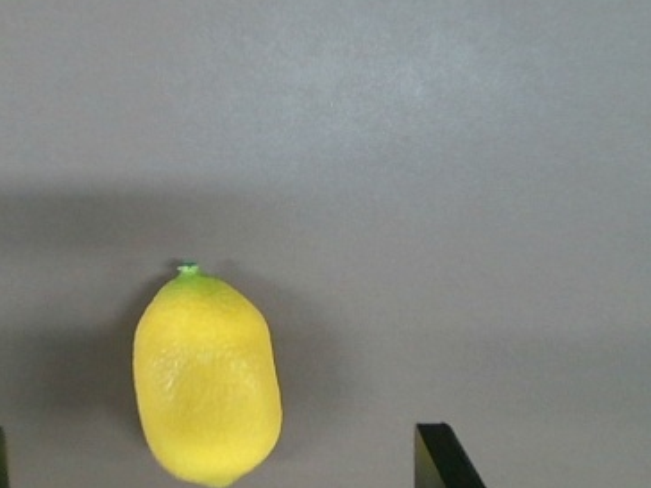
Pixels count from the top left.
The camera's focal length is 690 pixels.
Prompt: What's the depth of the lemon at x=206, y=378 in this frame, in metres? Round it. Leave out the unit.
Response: 0.26

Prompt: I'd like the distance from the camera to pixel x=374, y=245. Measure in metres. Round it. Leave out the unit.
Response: 0.32

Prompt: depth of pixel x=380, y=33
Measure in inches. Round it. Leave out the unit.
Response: 12

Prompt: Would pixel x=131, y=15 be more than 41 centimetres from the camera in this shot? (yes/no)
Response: no

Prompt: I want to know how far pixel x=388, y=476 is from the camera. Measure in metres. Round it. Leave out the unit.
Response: 0.34

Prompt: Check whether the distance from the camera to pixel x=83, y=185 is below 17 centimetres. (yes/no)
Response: no

